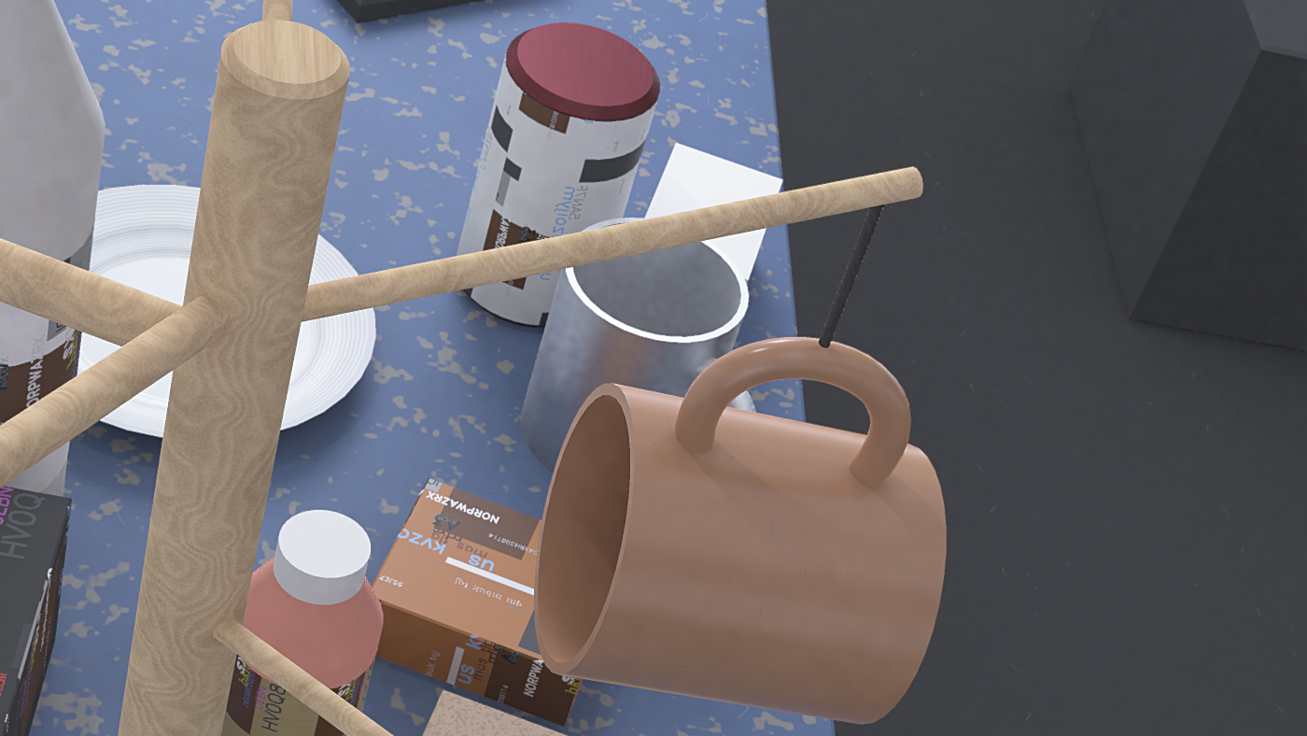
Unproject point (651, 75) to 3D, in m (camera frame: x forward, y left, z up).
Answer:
(1.001, 0.001, 0.122)

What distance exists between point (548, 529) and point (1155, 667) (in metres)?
1.605

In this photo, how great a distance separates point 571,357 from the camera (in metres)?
0.952

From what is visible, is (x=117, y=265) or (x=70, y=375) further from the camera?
(x=117, y=265)

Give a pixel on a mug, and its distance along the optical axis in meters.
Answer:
(744, 542), 0.574 meters

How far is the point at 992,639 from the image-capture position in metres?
2.124

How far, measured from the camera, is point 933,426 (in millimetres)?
2322

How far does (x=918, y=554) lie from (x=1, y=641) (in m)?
0.324

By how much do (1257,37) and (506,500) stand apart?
153.8 cm

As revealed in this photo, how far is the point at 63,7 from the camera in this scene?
3.751 feet

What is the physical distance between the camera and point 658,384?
3.102 ft

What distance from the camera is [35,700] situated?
82.9 cm

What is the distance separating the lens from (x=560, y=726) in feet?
2.916

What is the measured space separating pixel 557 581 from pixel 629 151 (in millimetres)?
397

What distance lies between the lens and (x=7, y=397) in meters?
0.811

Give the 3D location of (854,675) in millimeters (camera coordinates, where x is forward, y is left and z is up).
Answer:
(592, -50, -76)

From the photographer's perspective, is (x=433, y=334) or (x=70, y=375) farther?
(x=433, y=334)

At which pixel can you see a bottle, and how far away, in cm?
[308, 626], 77.7 cm
